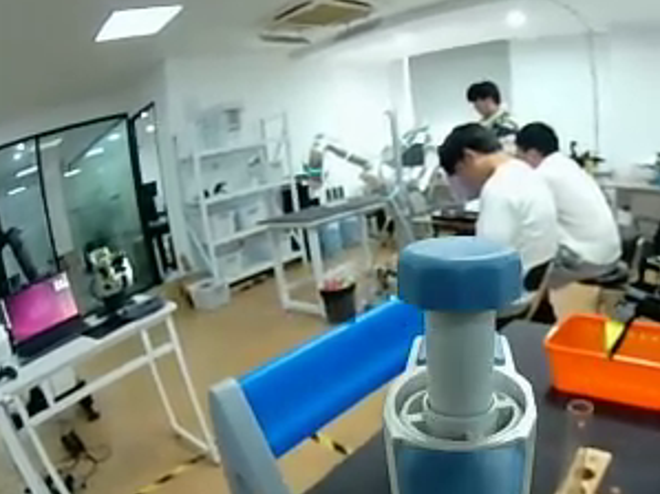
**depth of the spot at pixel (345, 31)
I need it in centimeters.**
479

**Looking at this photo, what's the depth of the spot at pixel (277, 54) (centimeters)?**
536

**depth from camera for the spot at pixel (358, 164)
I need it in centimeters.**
310

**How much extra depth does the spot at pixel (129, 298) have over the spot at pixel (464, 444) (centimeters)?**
197

